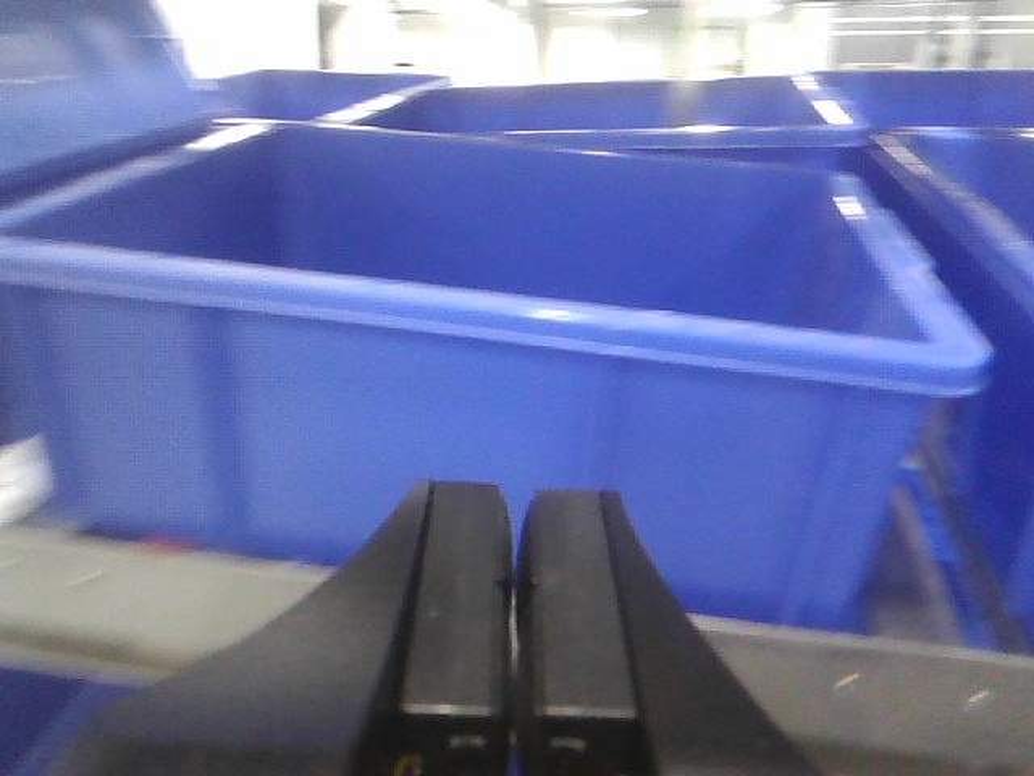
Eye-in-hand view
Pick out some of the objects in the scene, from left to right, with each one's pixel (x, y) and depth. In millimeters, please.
- blue plastic bin: [243, 338], 380 mm
- blue plastic bin: [275, 94], 1259 mm
- blue plastic bin: [760, 101], 1053 mm
- blue plastic bin: [887, 99], 1097 mm
- blue plastic bin: [963, 193], 516 mm

